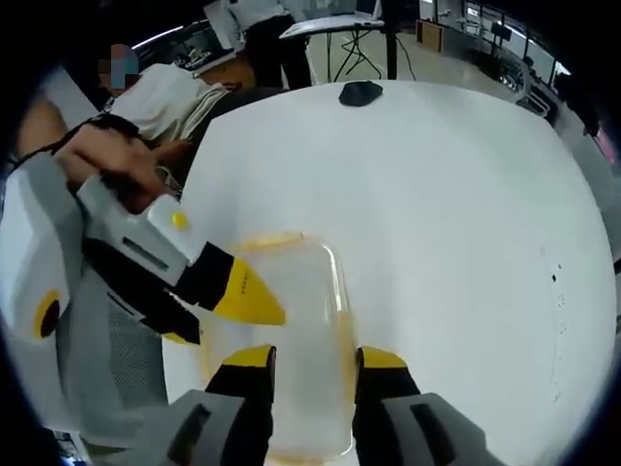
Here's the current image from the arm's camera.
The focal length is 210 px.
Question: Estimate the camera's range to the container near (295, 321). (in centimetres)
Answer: The container near (295, 321) sits about 19.4 cm away.

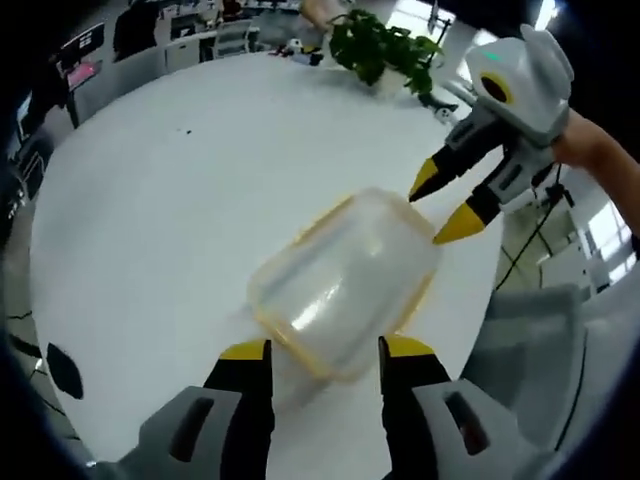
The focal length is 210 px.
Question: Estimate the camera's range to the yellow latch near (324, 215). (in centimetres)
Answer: The yellow latch near (324, 215) sits about 27.0 cm away.

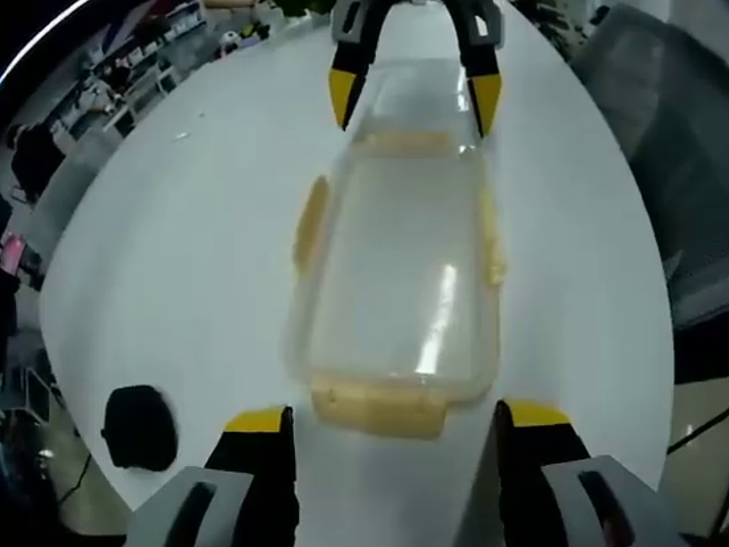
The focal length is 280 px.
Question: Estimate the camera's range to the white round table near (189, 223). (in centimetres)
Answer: The white round table near (189, 223) sits about 23.0 cm away.

